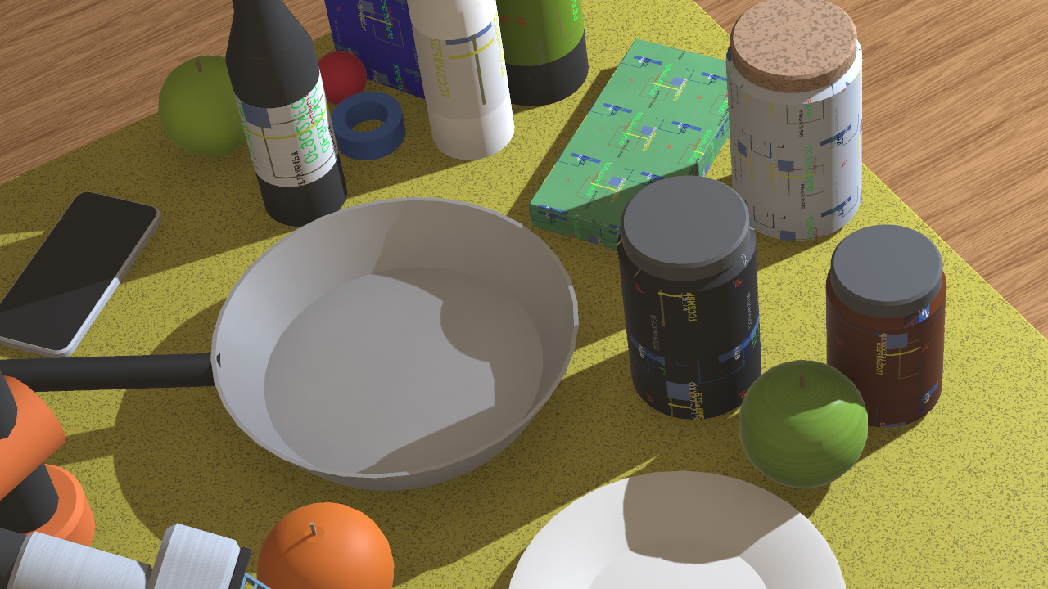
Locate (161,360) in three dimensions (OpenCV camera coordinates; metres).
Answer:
(-0.234, 0.043, 1.482)

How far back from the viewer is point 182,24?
2.714 metres

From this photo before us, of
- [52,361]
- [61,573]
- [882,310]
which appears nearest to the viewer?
[61,573]

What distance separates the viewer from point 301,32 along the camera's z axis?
5.007ft

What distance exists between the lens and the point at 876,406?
1426 millimetres

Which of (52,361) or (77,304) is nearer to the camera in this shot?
(52,361)

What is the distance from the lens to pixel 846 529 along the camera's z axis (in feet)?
4.587

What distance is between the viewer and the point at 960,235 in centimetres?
236.0

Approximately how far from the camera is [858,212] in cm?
157.4

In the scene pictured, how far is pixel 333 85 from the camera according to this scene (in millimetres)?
1673

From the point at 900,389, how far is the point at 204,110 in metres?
0.540

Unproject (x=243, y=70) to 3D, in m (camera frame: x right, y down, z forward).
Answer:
(-0.185, -0.148, 1.520)

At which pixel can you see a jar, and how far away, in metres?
(796, 117), 1.468 metres

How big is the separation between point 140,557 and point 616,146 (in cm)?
44.0

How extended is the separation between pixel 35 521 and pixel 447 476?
0.255m

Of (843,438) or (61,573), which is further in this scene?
(843,438)

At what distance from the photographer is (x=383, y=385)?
1509 mm

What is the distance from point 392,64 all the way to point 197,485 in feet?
1.239
